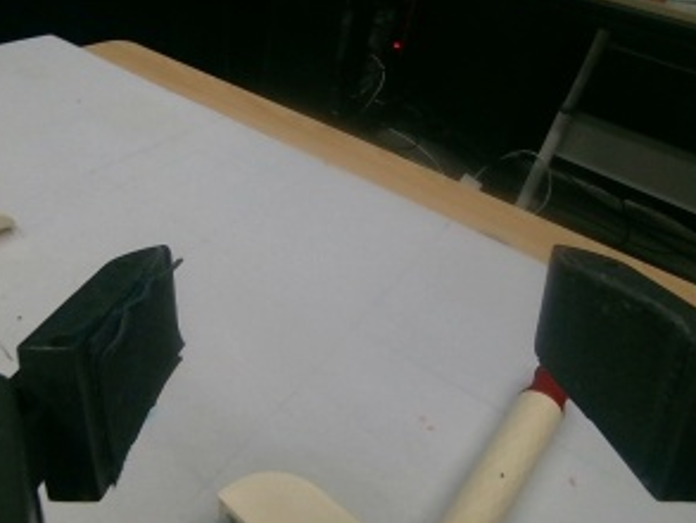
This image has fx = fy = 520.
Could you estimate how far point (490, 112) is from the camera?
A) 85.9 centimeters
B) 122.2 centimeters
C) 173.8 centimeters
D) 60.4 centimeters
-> C) 173.8 centimeters
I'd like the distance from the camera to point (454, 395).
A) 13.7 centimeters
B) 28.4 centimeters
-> B) 28.4 centimeters
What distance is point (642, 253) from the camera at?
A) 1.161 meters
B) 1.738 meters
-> B) 1.738 meters
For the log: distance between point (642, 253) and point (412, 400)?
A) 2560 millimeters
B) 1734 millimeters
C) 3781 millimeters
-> B) 1734 millimeters
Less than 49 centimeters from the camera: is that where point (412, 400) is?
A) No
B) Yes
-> B) Yes
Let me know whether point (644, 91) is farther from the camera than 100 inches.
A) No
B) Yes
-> A) No
